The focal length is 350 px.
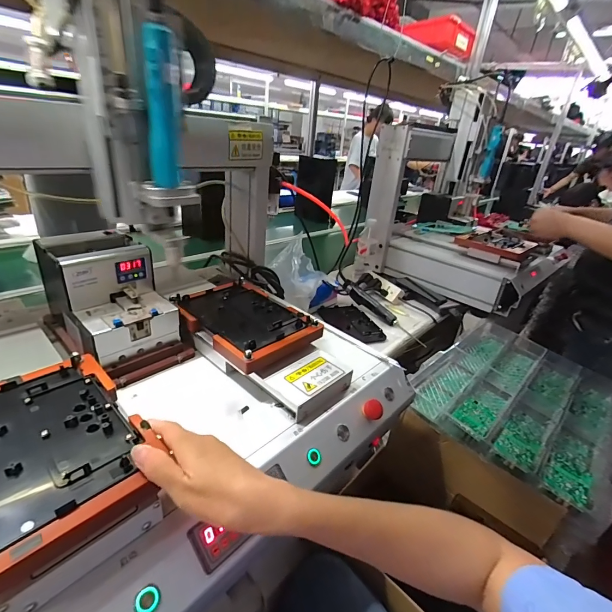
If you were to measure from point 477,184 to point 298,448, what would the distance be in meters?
1.128

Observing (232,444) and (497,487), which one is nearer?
(232,444)

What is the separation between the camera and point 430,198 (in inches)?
52.61

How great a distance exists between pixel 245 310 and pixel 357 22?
0.854 metres

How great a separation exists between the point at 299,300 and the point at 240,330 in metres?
0.407

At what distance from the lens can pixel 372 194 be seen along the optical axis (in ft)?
3.865

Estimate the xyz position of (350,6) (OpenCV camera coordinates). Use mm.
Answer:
(112, -754, 889)

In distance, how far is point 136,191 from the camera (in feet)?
1.491

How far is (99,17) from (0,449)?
44.2cm

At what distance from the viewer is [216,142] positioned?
0.749 metres

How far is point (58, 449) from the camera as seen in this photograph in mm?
326

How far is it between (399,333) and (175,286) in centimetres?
58.1

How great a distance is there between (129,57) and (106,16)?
3.8cm

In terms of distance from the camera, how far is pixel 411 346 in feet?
3.180

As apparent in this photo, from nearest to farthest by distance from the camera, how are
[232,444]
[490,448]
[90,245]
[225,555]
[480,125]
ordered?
[225,555] < [232,444] < [90,245] < [490,448] < [480,125]

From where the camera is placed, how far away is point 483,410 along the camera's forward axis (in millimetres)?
683

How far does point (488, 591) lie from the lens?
0.313 meters

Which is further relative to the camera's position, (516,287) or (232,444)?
(516,287)

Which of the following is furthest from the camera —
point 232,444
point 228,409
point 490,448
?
point 490,448

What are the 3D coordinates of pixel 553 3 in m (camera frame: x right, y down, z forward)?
(0.856, -1.044, 1.218)

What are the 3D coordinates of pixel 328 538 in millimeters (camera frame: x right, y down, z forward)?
(19, 202, 307)

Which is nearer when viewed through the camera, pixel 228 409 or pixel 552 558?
pixel 228 409

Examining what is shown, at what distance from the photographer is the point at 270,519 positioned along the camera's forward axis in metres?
0.283
